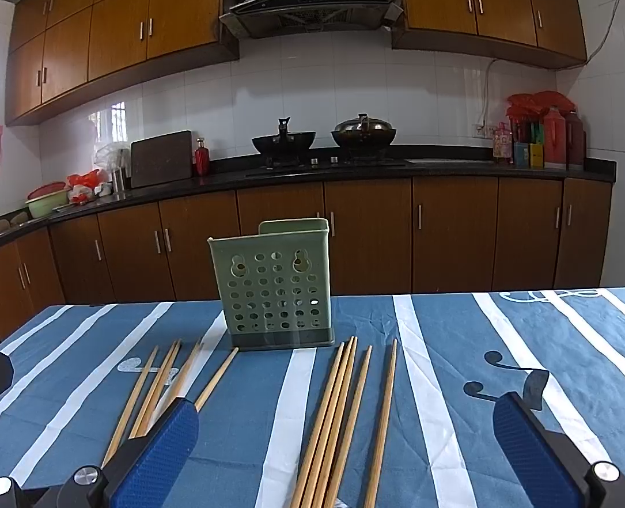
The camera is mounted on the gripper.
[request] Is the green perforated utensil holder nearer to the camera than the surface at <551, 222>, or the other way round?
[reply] the green perforated utensil holder
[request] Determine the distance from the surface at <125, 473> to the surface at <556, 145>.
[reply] 2.10 m
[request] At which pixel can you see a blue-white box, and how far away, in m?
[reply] This photo doesn't show any blue-white box.
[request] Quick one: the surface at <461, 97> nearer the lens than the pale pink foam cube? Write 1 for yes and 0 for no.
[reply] I can't see the pale pink foam cube here.
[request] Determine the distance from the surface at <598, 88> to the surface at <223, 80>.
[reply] 2.18 m
